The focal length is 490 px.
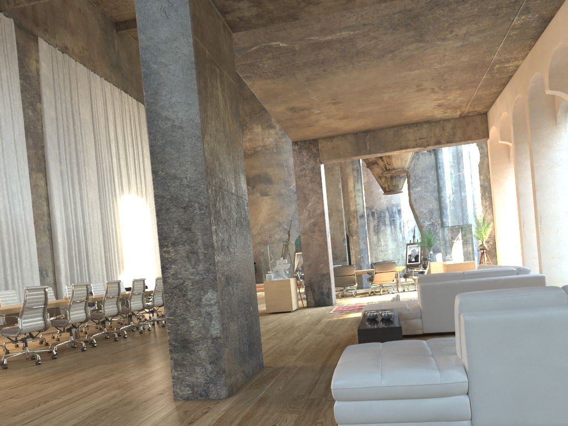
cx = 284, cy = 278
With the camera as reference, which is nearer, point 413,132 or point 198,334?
point 198,334

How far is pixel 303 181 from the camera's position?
443 inches

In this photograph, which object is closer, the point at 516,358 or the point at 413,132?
the point at 516,358

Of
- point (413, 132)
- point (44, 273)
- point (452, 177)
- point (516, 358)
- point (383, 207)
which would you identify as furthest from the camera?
point (452, 177)

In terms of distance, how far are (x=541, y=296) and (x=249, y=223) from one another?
2873 mm

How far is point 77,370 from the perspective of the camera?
18.4ft

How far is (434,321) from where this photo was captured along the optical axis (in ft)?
18.4

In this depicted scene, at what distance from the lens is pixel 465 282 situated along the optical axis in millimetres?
5534

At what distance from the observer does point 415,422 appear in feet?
8.20

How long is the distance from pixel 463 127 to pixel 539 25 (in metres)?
4.06

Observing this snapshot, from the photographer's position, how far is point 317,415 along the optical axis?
3.07 m

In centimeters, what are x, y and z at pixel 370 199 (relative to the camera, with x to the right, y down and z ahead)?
(427, -393, 2412)

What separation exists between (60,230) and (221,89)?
12535 millimetres

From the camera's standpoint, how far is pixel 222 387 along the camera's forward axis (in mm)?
3706

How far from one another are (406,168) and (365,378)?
45.1 feet

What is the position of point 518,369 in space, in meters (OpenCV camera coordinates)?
(1.14, 0.44, 2.38)

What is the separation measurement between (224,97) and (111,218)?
1482cm

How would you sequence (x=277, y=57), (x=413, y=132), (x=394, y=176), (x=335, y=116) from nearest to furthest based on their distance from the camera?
(x=277, y=57) < (x=335, y=116) < (x=413, y=132) < (x=394, y=176)

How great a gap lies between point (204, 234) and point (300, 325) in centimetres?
452

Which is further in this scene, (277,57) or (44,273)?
(44,273)

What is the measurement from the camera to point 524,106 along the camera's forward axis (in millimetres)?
8443

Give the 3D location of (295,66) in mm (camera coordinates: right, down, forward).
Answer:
(165, -3079, 7059)

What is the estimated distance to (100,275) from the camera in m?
16.9
